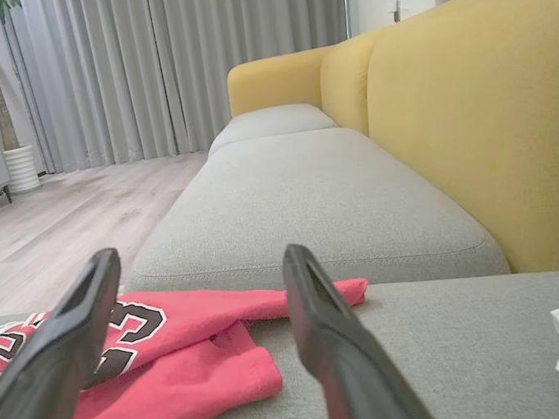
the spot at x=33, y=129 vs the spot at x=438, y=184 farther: the spot at x=33, y=129
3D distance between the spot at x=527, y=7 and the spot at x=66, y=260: 5.2 ft
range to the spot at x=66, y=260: 5.1 ft
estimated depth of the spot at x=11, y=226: 6.9 ft
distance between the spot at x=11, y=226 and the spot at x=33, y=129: 6.2 ft
